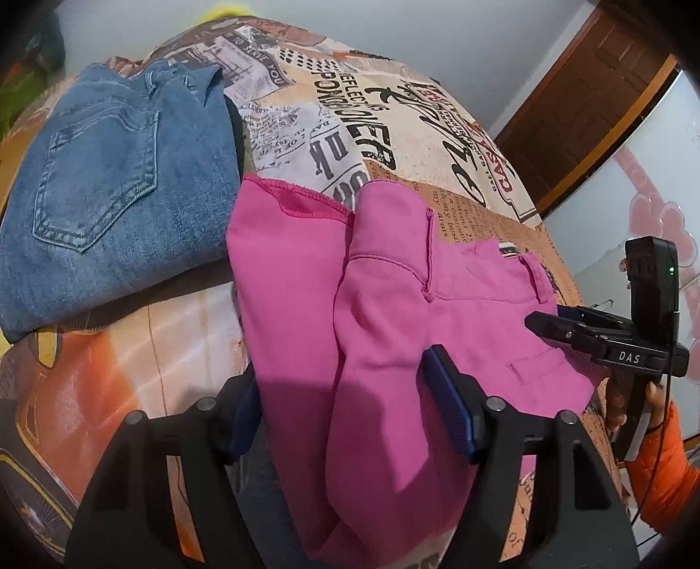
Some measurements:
> For this image, determine the depth of the spot at pixel <549, 351>. Use cm.
It's 15.7 cm away.
> Identify whichever of the spot at pixel <536, 208> and the spot at pixel <521, 338> lies farther from the camera.
That's the spot at pixel <536, 208>.
> What depth would a depth sensor at the camera report for the spot at pixel <489, 293> (cm)?
16.6 cm from the camera.
> which is deeper the spot at pixel <456, 124> or the spot at pixel <358, 187>
The farther one is the spot at pixel <456, 124>.
> Find the depth of the spot at pixel <292, 111>. Use cm.
Roughly 28.6 cm from the viewpoint.
> distance the spot at pixel <358, 187> and the spot at pixel <549, 351>
Use cm.
My estimate is 18.6 cm.
> Could you work out the distance between the spot at pixel <456, 124> and the spot at pixel <489, 293> (cm)?
It's about 29.8 cm.
